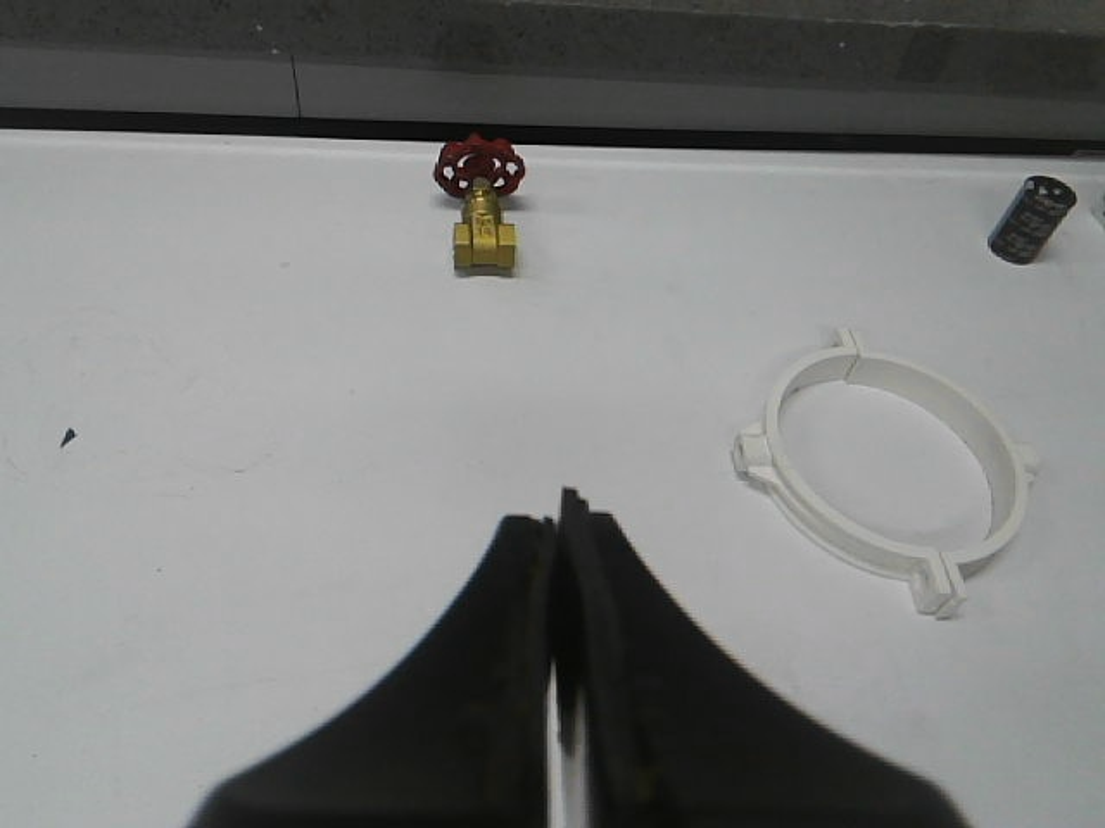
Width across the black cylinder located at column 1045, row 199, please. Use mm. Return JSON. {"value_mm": 27}
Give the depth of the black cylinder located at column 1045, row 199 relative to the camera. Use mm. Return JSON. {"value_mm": 487}
